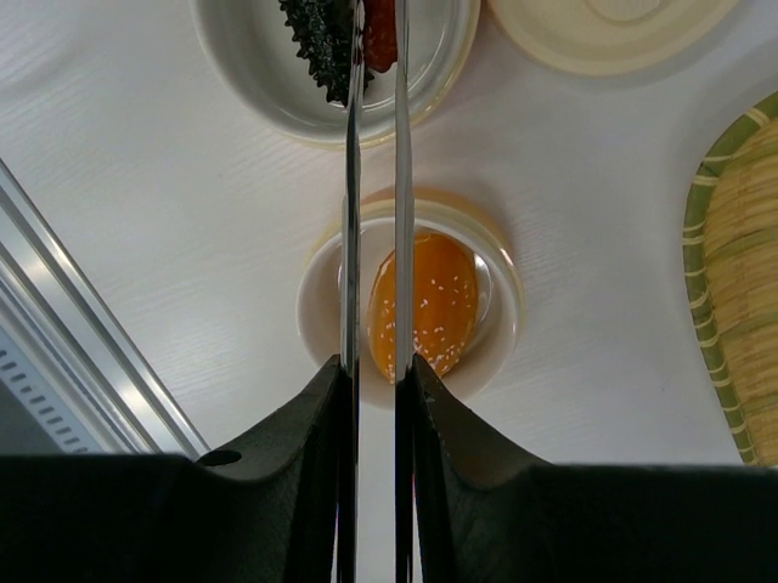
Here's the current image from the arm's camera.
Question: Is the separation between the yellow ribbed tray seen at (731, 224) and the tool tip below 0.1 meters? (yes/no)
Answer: no

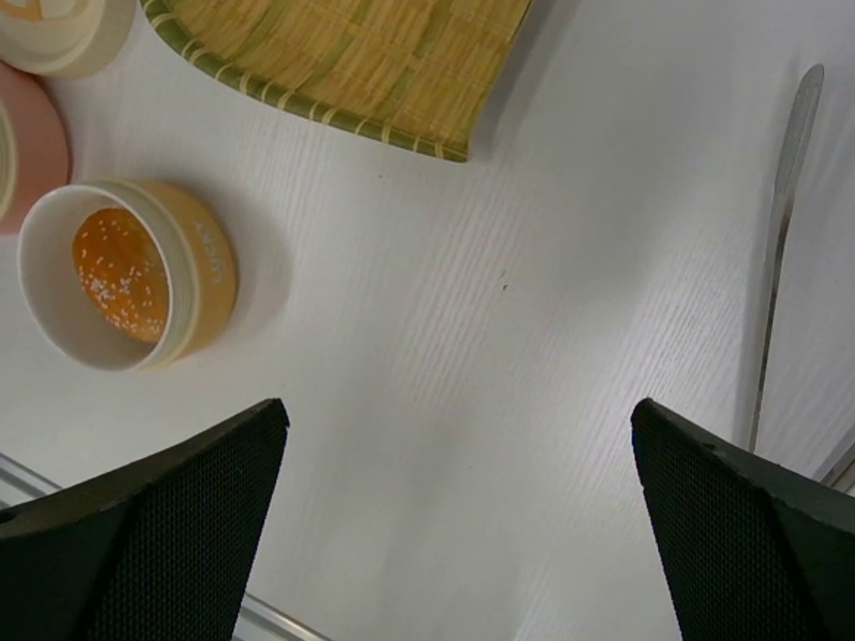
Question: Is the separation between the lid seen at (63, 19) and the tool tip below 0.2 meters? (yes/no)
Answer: no

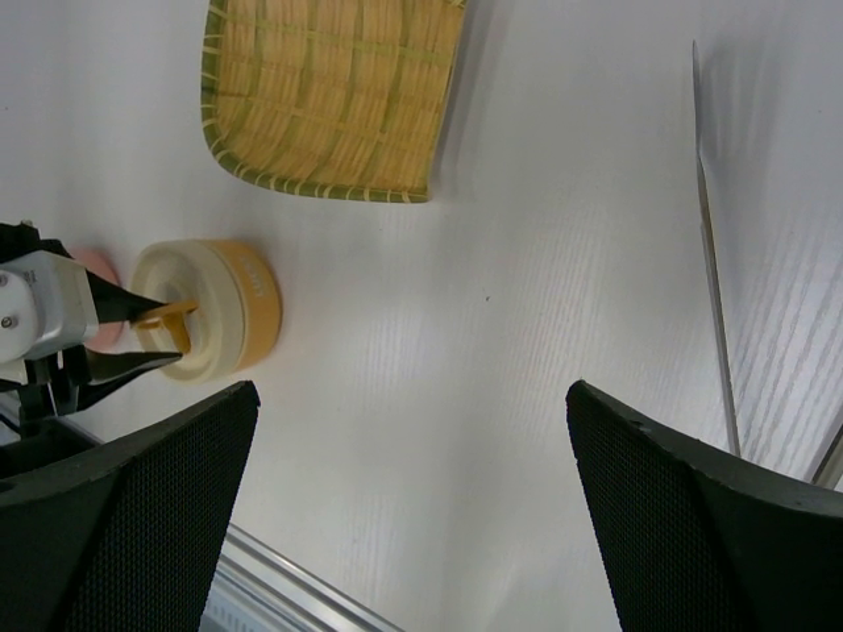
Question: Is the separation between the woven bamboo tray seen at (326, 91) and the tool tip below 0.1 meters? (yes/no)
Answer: no

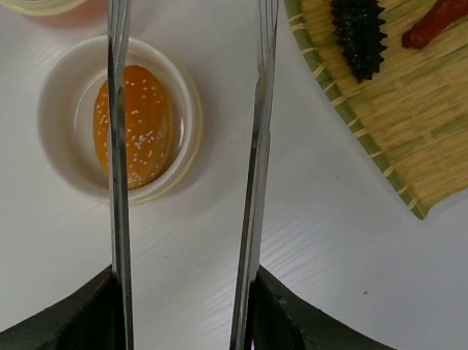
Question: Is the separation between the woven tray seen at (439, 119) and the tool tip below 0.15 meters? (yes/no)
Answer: no

